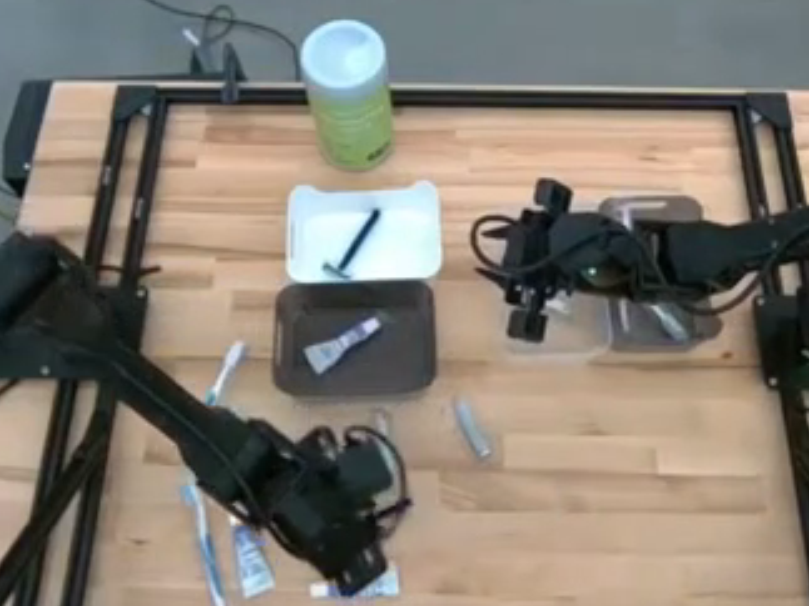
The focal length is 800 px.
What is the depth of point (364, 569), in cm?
78.6
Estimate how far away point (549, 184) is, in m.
0.887
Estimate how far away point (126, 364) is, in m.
0.663
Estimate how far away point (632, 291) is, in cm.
82.0
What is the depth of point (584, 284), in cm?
84.4
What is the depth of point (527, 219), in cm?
90.3
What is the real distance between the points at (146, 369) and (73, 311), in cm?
7.6
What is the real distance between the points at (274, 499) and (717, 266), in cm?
46.7
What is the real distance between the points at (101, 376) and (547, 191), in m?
0.487
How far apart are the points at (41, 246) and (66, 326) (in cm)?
8.3
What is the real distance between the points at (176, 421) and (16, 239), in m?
0.206
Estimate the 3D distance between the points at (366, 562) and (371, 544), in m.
0.019
